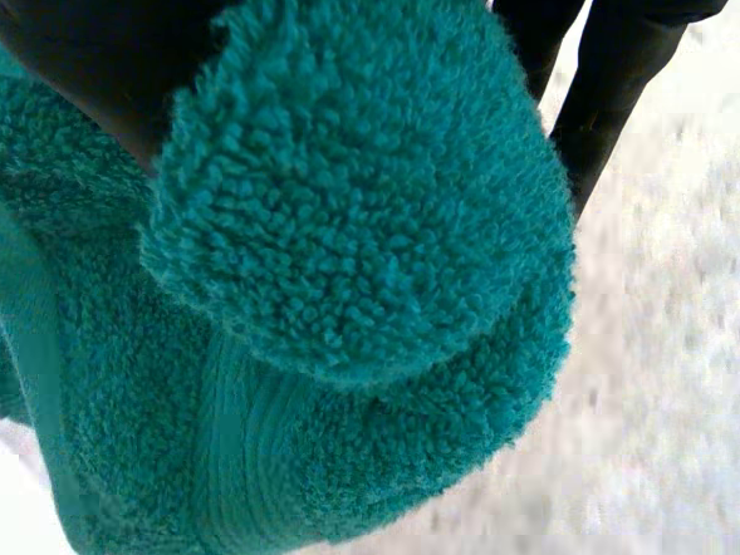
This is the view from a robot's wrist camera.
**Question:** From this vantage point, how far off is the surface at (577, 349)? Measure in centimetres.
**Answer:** 46.0 centimetres.

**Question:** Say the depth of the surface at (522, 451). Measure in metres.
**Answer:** 0.436 metres.

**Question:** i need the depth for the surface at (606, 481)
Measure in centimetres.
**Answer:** 42.7 centimetres.

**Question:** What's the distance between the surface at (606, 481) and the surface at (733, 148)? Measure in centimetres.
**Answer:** 37.4 centimetres.

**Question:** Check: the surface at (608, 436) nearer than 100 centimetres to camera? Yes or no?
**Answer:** Yes.

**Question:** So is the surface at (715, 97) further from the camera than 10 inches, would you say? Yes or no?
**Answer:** Yes.

